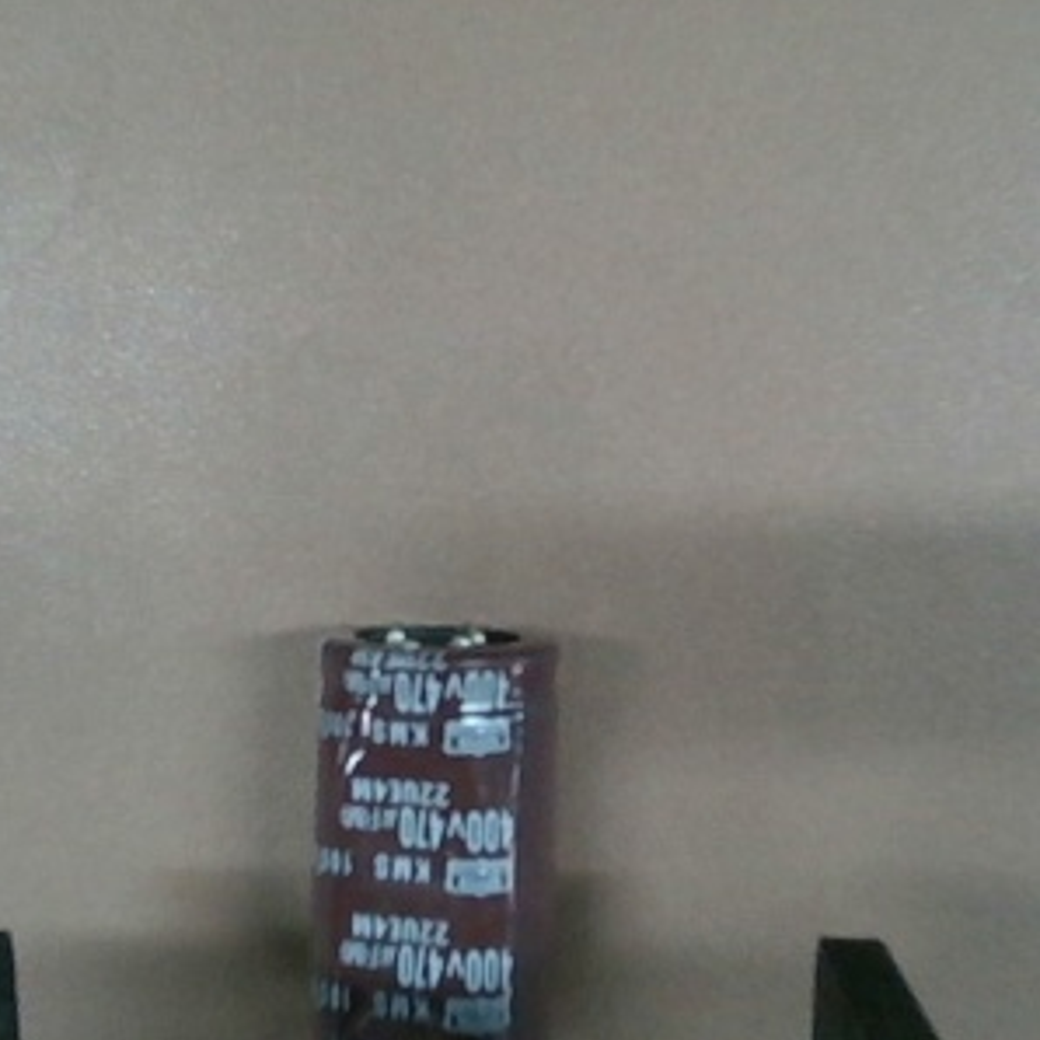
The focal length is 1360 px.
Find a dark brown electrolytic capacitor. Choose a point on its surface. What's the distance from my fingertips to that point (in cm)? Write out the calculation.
Where the fingertips would meet: at (414, 1011), depth ~ 16.4 cm
Dark brown electrolytic capacitor: at (437, 891), depth ~ 15.7 cm
Ahead = object depth - fingertip depth = 15.7 - 16.4 = -0.7 cm
Right of the fingertips ~ 0.3 cm
Down from the fingertips ~ -1.7 cm
Straight-line distance = sqrt(ahead**2 + right**2 + down**2) = sqrt((-0.7)**2 + 0.3**2 + (-1.7)**2) = 1.9 cm
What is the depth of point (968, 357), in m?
0.184
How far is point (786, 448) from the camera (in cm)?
18.4
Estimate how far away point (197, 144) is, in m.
0.183
